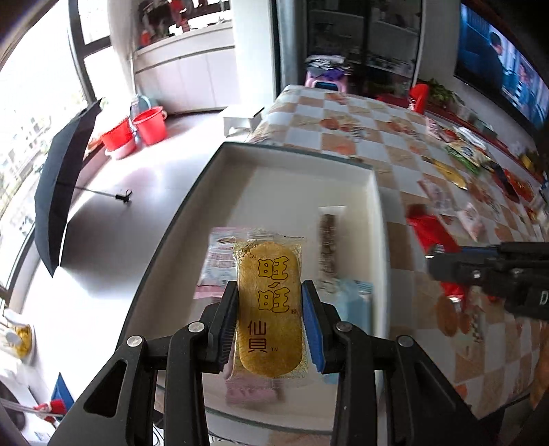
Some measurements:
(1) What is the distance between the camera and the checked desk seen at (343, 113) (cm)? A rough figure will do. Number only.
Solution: 41
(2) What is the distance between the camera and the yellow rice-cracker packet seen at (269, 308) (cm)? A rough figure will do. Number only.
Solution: 11
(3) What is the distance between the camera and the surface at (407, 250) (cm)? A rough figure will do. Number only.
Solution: 21
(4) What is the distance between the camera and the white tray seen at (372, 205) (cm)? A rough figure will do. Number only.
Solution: 23
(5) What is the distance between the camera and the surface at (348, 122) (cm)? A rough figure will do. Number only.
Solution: 38
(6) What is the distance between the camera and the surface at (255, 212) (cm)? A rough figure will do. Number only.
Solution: 24
